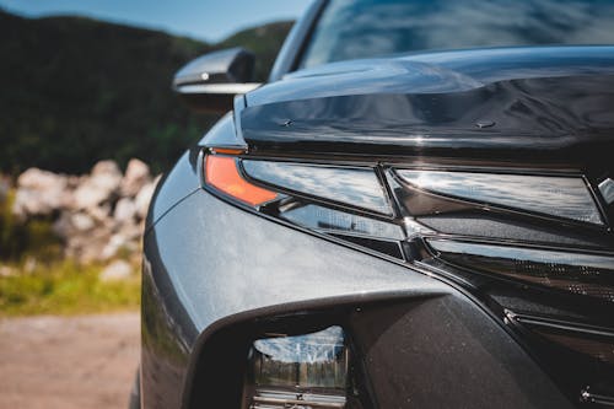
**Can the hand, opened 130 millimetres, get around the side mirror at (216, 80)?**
no

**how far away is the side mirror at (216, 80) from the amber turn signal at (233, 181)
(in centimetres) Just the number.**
45.8

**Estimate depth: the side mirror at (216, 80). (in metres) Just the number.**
1.956

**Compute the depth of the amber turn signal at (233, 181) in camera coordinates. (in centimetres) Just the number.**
158.4

